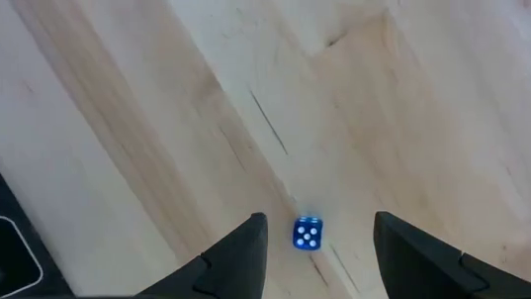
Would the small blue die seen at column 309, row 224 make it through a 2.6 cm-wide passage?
Yes
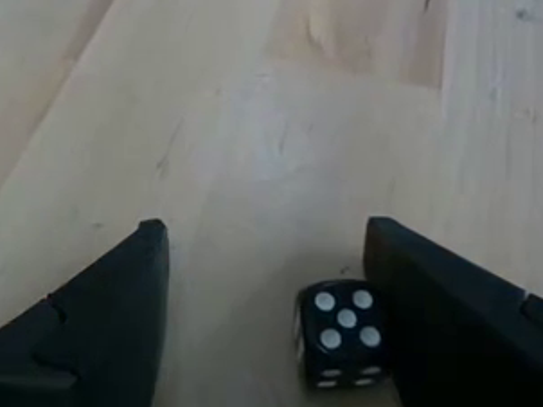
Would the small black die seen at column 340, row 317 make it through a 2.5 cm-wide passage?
Yes
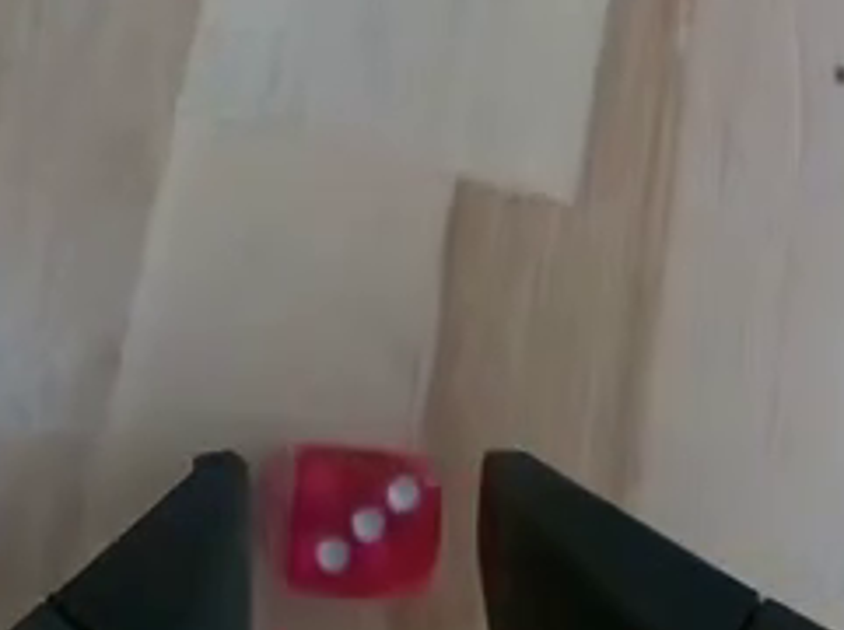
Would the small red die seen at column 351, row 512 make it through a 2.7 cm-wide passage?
Yes
